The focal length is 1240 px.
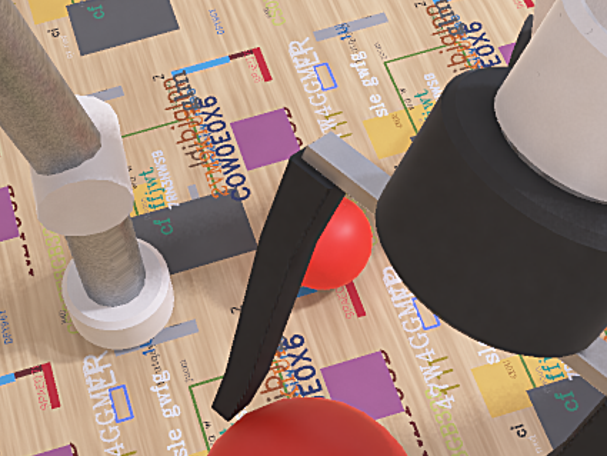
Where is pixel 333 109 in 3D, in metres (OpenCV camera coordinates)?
(0.021, -0.085, 0.895)

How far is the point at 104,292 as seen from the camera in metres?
0.76

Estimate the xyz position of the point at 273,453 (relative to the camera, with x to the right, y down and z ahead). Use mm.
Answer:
(-10, 76, 413)

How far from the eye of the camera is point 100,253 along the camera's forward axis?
0.72 metres

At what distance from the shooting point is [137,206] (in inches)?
33.69

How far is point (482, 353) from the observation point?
31.10 inches

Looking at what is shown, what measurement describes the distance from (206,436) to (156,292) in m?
0.10

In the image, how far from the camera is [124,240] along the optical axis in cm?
72.6

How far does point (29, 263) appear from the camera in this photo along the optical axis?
834 millimetres

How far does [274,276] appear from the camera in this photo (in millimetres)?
403

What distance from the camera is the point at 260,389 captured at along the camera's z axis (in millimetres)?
780

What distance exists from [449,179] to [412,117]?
567 millimetres

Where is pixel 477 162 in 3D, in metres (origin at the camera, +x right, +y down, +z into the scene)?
(0.044, -0.017, 0.320)

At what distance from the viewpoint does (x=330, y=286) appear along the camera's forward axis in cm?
79.1

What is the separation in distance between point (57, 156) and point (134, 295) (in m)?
0.16
